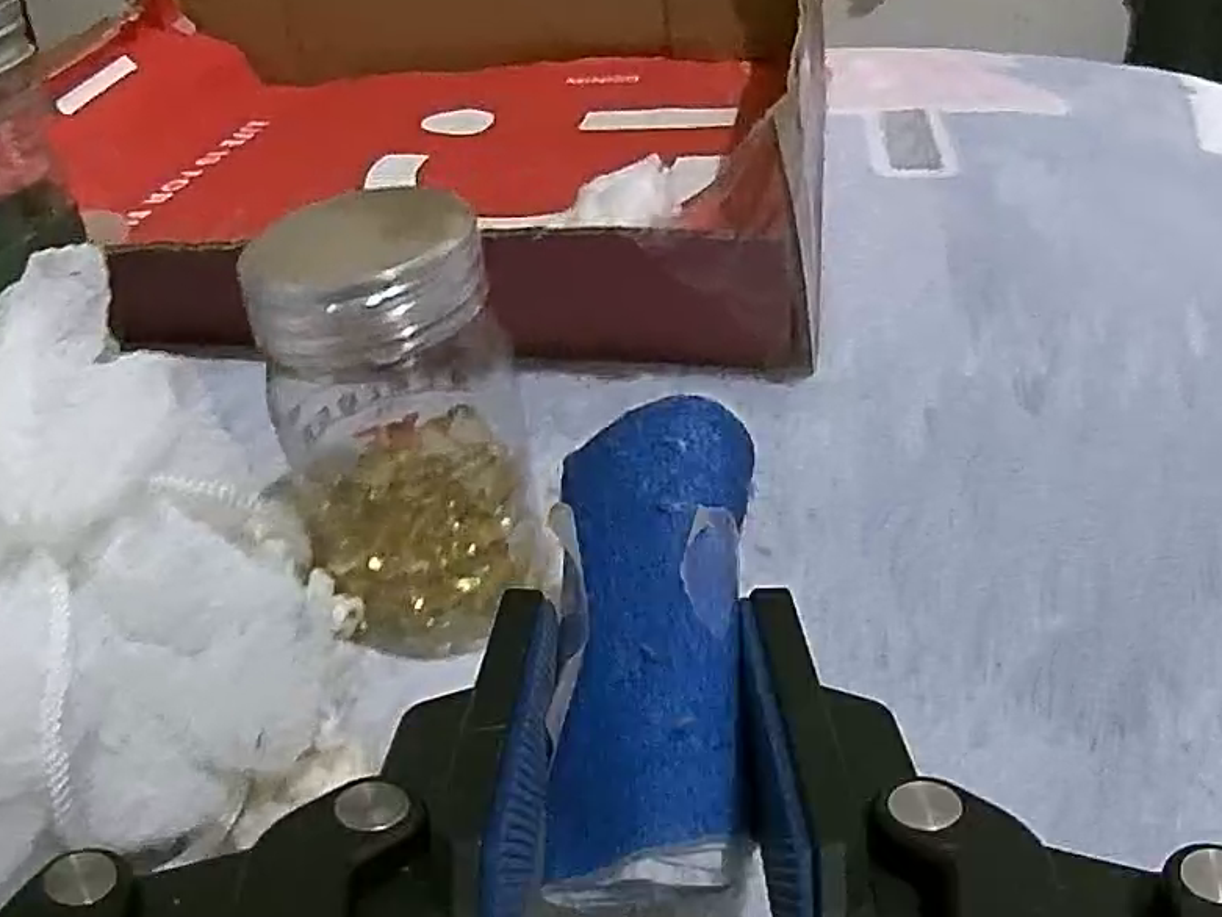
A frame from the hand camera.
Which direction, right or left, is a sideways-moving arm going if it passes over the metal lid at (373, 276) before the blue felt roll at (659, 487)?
Right.

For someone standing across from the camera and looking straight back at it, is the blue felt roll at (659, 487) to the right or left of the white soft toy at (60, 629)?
Left.

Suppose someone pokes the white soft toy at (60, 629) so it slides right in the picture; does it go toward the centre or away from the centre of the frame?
Toward the centre.

